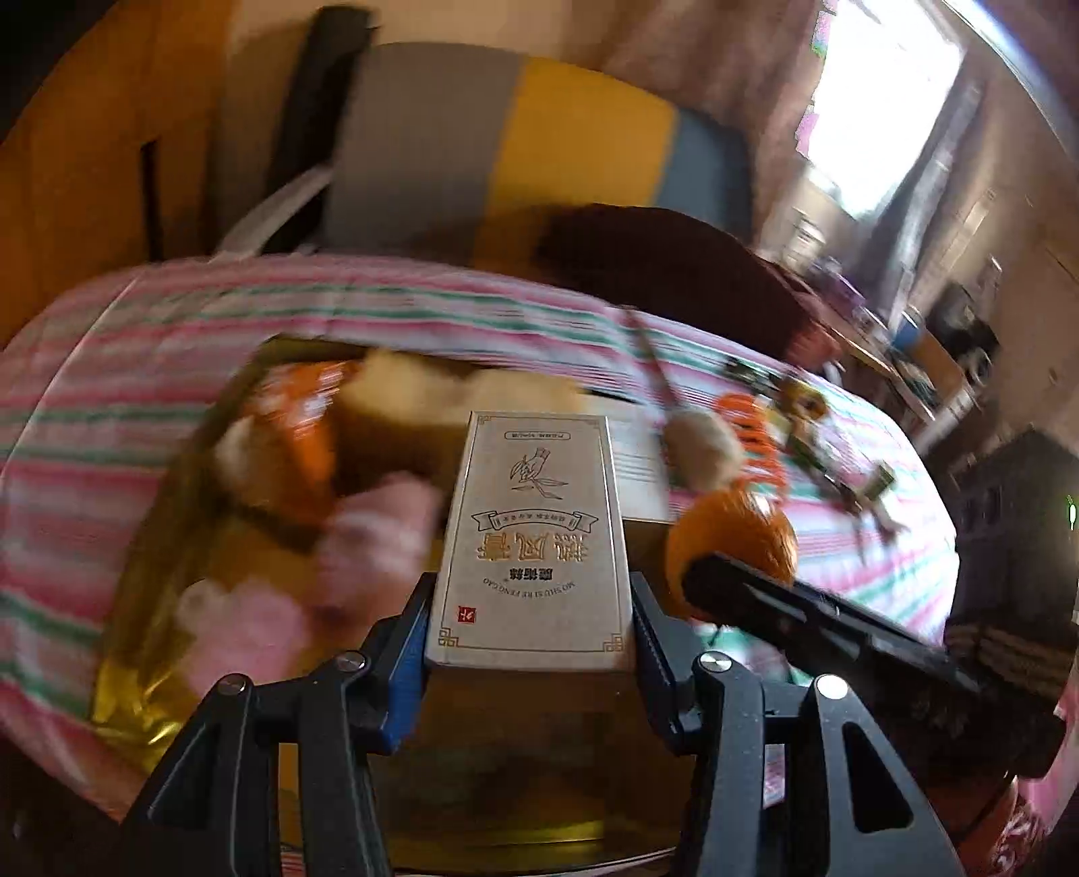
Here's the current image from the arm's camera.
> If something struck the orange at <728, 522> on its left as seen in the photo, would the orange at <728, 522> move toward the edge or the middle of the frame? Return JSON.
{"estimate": "the edge"}
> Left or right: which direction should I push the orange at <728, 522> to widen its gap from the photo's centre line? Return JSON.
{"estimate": "right"}
